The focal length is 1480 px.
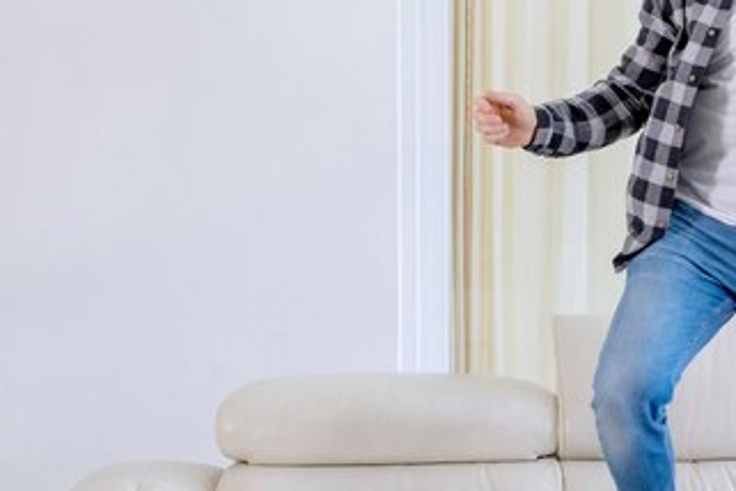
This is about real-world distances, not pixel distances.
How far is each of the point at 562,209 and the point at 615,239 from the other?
15 cm

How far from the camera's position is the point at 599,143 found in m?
2.63

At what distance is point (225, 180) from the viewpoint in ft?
11.7

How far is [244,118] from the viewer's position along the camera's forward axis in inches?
139

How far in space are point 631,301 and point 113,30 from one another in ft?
5.39

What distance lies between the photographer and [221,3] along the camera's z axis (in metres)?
3.52

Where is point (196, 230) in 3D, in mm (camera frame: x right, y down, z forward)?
(-413, -37, 3573)

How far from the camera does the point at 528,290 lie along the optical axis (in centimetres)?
366

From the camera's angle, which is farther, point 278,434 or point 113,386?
point 113,386

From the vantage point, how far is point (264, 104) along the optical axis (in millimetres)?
3534

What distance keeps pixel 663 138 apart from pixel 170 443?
1.64 meters

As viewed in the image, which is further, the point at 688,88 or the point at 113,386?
the point at 113,386

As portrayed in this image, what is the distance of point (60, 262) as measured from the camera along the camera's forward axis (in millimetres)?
3604

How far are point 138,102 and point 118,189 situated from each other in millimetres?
216

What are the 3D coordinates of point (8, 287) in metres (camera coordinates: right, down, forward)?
(-0.87, 0.10, 3.62)

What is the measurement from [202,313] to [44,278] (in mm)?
393

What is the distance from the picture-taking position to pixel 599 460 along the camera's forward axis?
2797 millimetres

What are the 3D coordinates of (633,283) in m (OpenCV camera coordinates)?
(0.45, 0.06, 2.46)

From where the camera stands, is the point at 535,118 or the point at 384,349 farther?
the point at 384,349

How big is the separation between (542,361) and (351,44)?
912mm

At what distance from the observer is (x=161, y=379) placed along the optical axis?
3606 millimetres
